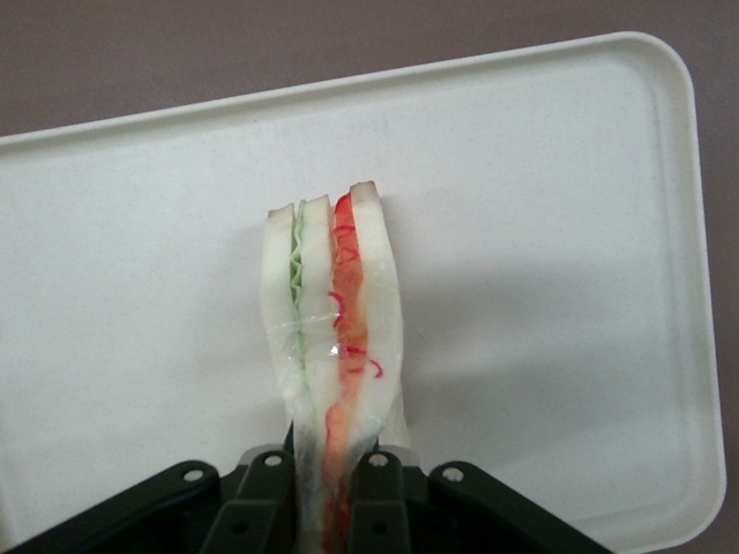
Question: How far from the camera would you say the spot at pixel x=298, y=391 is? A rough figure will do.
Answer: It's about 14 cm away.

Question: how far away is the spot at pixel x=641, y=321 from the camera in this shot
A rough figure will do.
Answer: Roughly 23 cm from the viewpoint.

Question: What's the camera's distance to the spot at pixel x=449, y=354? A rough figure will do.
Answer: Around 23 cm.

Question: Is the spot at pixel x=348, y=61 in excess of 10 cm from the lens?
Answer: Yes

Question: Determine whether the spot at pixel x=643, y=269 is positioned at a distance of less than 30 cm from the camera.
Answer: Yes

